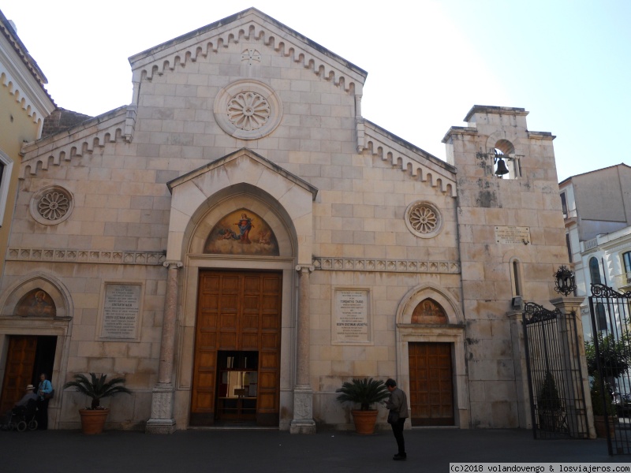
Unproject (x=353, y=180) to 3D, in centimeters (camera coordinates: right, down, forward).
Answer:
(137, -201, 1794)

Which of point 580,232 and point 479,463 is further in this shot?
point 580,232

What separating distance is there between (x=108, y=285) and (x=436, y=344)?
11091 millimetres

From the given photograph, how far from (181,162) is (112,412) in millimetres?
8420

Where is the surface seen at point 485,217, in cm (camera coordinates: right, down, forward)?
(608, -66, 1797)

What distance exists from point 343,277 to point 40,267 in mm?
9921

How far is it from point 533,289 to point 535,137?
586 cm

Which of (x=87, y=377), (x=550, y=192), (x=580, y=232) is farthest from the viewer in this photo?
(x=580, y=232)

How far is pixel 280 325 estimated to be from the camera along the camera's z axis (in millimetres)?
16859

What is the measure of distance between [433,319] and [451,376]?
1958 mm

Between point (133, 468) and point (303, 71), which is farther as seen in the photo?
point (303, 71)

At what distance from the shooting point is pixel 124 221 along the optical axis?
55.4ft

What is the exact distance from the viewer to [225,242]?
17.4 meters

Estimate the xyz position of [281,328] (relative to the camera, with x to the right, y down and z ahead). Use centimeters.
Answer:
(-114, 305, 1669)

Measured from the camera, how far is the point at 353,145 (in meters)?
18.3

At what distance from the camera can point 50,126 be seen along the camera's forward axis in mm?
25656

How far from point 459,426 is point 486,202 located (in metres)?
7.74

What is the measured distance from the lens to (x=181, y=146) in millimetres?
17766

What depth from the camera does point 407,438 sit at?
46.1 ft

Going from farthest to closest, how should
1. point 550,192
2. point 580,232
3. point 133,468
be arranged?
point 580,232, point 550,192, point 133,468

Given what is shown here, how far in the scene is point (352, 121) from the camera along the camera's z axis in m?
18.5

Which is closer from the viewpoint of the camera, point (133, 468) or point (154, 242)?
point (133, 468)

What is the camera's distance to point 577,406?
14.4m
